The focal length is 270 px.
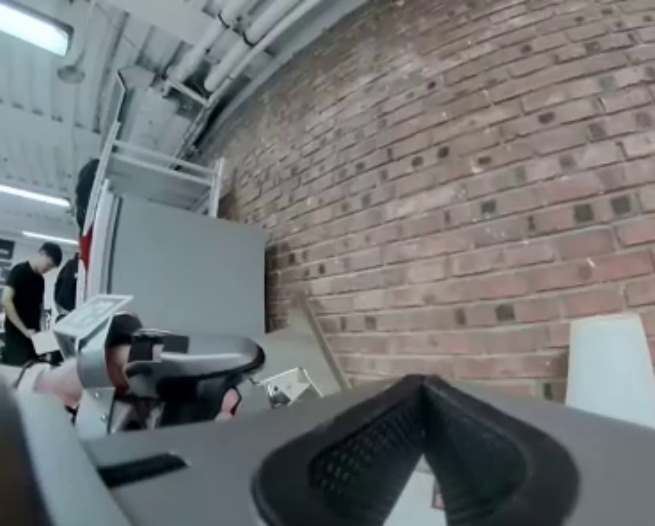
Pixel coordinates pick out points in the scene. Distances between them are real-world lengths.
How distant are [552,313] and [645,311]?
0.595 ft

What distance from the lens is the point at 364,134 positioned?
811 millimetres

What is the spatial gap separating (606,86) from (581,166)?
0.709 feet

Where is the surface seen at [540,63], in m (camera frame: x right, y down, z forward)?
(0.475, -0.496, 0.404)

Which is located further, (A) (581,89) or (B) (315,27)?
(B) (315,27)

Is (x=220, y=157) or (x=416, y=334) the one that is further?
(x=220, y=157)

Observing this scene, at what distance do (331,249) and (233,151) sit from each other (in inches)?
45.33

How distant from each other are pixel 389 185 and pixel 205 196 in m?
1.279

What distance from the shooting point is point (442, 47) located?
619 millimetres

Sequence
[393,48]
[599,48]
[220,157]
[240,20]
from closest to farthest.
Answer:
1. [599,48]
2. [393,48]
3. [240,20]
4. [220,157]

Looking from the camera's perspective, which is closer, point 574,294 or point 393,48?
point 574,294

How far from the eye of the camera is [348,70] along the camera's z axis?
36.48 inches

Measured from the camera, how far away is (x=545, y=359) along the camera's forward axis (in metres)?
0.391

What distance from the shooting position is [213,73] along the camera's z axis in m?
1.405

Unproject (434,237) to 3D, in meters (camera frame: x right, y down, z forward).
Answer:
(0.250, -0.061, 0.602)

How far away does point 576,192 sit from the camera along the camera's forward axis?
361mm

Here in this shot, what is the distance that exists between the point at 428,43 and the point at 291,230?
2.652ft

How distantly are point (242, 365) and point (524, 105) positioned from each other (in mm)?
709

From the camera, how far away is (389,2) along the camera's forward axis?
824mm

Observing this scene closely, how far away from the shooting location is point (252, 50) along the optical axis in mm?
1220

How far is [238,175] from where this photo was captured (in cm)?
149.3

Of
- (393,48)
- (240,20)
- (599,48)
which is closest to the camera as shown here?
(599,48)

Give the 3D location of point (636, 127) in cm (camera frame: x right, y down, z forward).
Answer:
(58.4, -27.5, 25.4)
